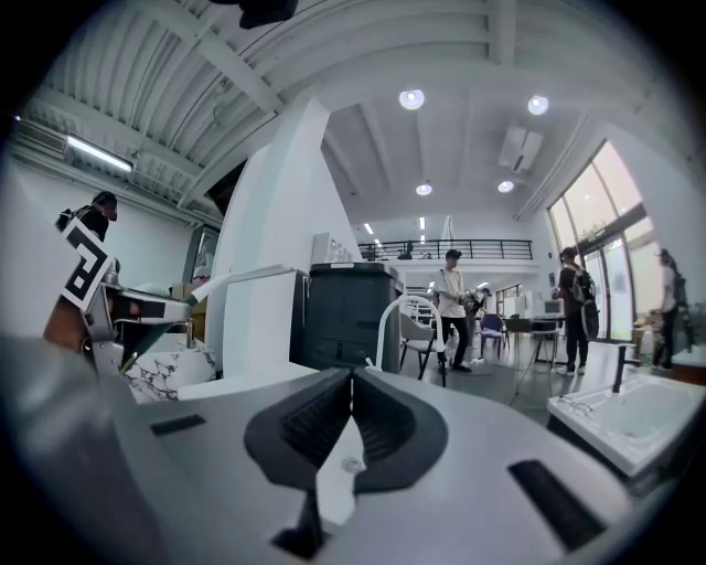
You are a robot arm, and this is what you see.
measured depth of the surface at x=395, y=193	5.75 m
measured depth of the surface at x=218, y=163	1.41 m
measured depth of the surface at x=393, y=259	6.06 m
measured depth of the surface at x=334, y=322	0.88 m
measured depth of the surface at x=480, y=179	4.39 m
